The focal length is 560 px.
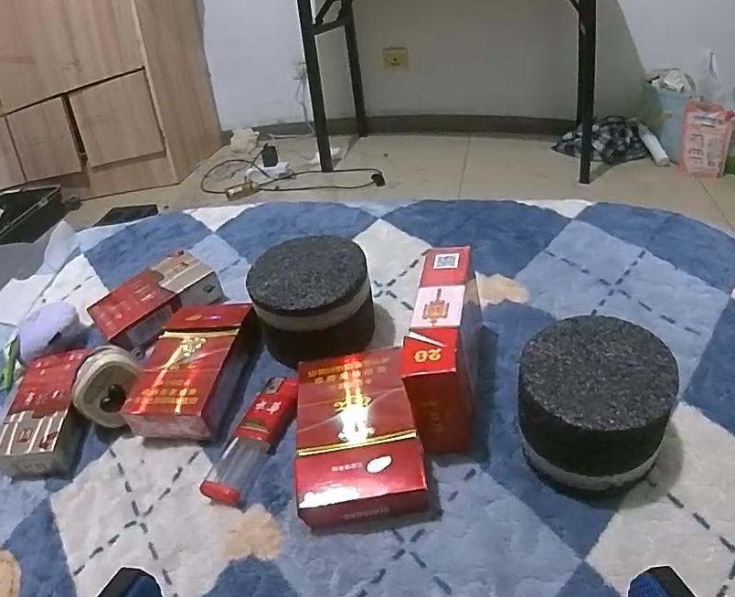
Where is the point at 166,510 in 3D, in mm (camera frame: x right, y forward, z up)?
(-117, 302, -118)

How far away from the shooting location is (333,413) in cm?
29.6

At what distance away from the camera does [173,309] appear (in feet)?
1.369

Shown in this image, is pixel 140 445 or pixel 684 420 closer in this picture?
pixel 684 420

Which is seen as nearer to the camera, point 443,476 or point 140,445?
point 443,476

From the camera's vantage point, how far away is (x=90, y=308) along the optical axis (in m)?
0.434

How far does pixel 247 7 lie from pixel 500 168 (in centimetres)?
118.7

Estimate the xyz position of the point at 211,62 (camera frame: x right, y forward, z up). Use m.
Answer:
(-0.645, 2.235, 1.013)

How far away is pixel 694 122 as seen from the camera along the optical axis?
175.1 centimetres

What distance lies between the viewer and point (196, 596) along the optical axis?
0.252 m

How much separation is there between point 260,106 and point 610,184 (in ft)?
4.640

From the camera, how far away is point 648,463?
0.782ft

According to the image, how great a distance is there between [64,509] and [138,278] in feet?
0.653

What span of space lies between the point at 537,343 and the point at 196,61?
2256mm

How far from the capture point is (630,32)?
1.830m

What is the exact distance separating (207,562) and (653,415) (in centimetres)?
22.8

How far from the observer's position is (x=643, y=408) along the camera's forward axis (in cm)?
22.3

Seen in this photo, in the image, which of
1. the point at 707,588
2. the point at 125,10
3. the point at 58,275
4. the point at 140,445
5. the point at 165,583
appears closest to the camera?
the point at 707,588

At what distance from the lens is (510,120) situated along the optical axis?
2171mm

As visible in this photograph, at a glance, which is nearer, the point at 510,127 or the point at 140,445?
the point at 140,445

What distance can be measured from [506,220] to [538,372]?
237 millimetres

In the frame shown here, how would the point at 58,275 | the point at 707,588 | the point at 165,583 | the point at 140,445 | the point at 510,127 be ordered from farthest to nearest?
the point at 510,127
the point at 58,275
the point at 140,445
the point at 165,583
the point at 707,588

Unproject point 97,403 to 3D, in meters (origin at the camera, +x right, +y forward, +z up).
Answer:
(-0.179, 0.349, -0.063)
